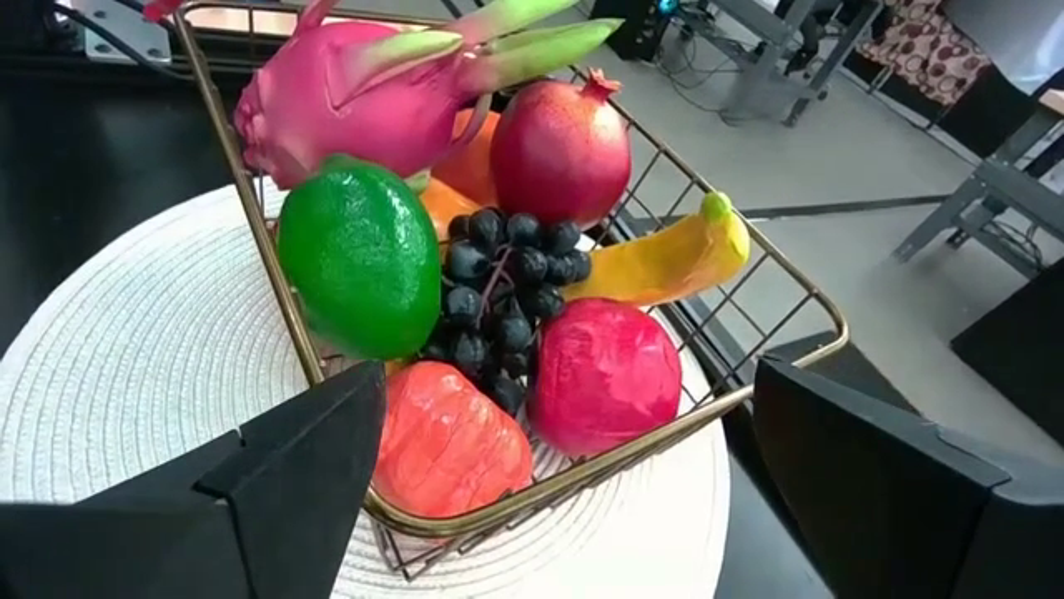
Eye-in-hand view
Keeping the pomegranate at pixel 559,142 visible while masking the pink dragon fruit at pixel 363,85, from which side of the image should a card slide in: right or left?
Left.
Leave the rightmost of the two items and take the other. Which one gets taken, the pomegranate or the green lime?
The green lime.
If this photo were rotated 180 degrees, would the green lime end up right of centre?
Yes.
Viewing this photo on a small screen that starts at the top and scrolls down, which of the green lime or the pomegranate comes into view last?
The green lime.
With y measured downward from the top of the image, whose center has the higher y number, the pomegranate or the green lime?
The green lime.
